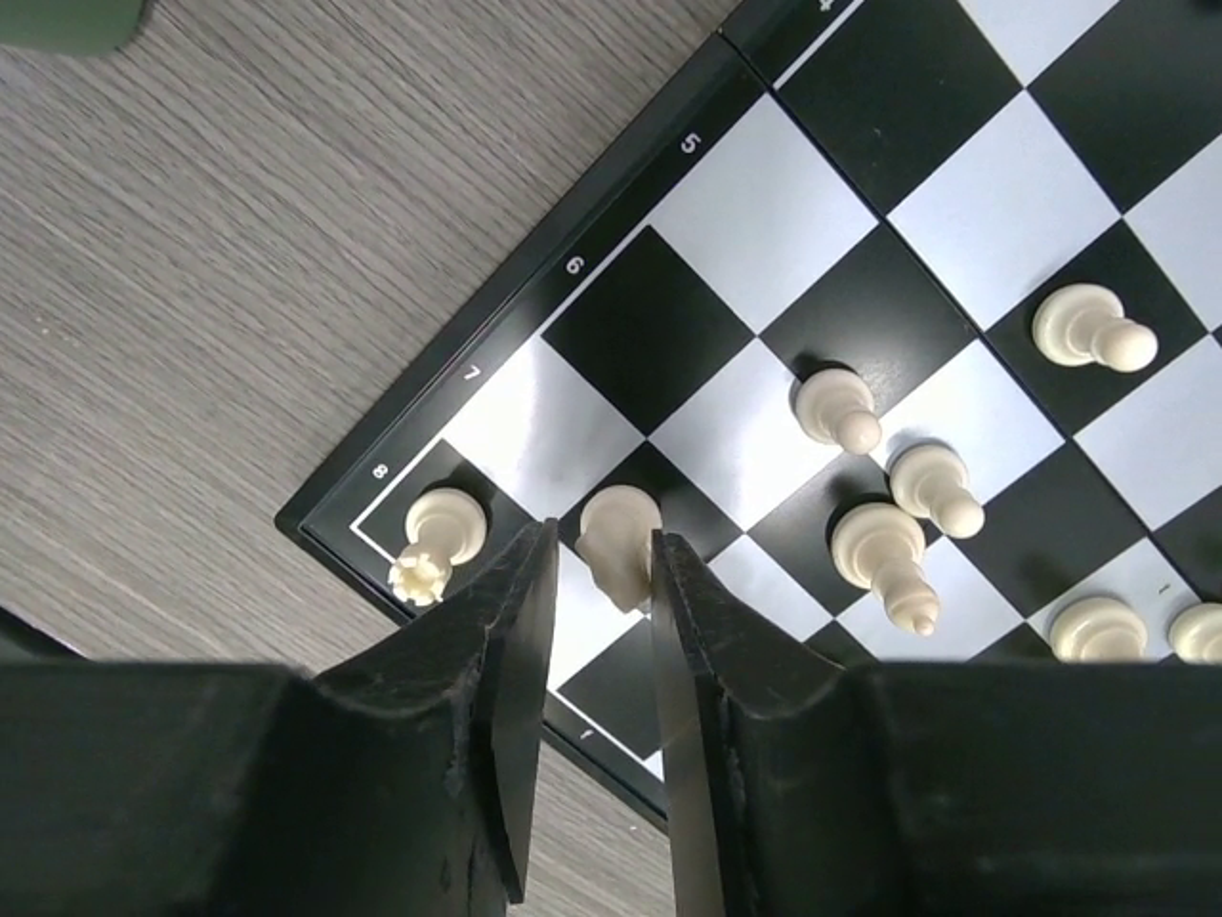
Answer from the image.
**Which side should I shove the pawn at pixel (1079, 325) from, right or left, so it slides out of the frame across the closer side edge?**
Left

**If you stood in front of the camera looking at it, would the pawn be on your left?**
Yes

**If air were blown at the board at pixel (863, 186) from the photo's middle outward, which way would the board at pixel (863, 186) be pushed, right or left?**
Right

